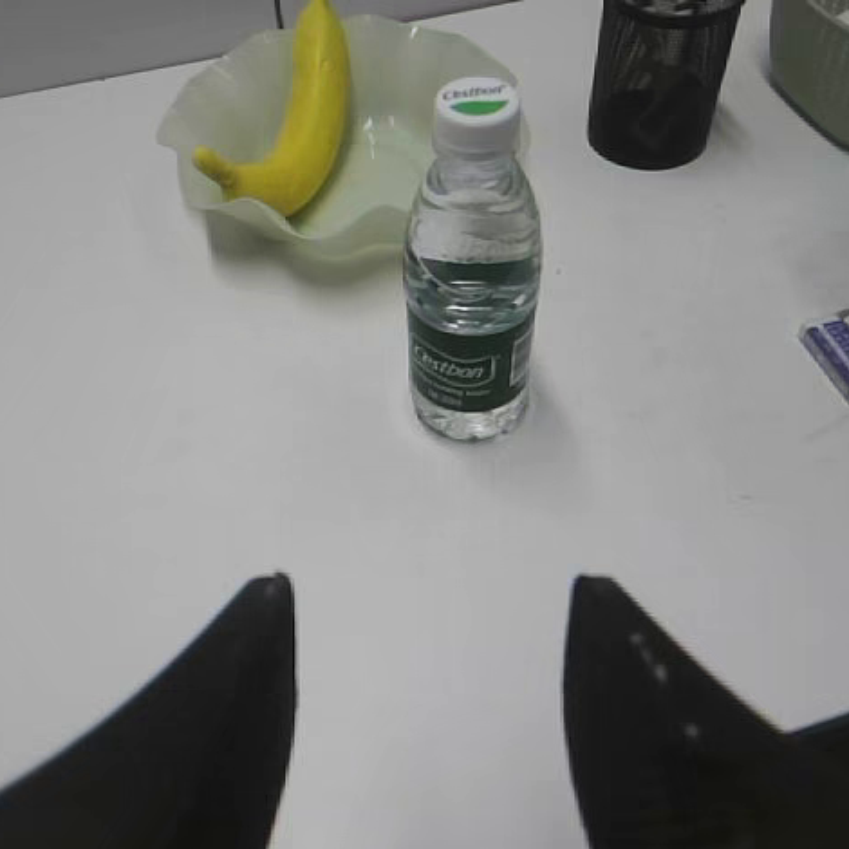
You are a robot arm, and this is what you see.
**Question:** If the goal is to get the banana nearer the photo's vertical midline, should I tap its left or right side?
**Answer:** left

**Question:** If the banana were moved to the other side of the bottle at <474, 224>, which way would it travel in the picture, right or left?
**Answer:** right

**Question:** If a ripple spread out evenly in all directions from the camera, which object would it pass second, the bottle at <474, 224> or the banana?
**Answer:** the banana

